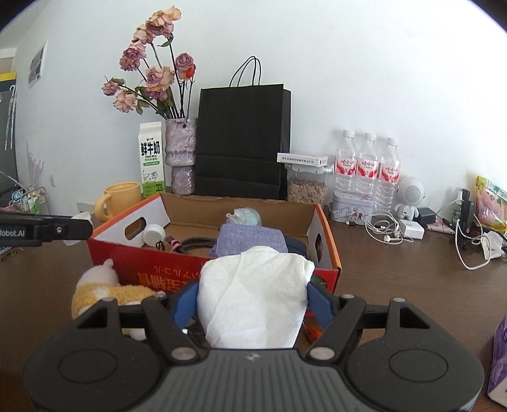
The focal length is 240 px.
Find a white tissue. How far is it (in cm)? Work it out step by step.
Pixel: (252, 293)
Edges: (197, 296), (306, 298)
Size in pixels = √((306 − 197)² + (298 − 296)²) = 109 px
True size ≈ 6.1 cm
Depth = focal length × true size ÷ size in pixels = 240 × 6.1 ÷ 109 = 13.4 cm
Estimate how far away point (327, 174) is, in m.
0.536
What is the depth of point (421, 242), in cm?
45.6
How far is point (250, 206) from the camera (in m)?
0.447
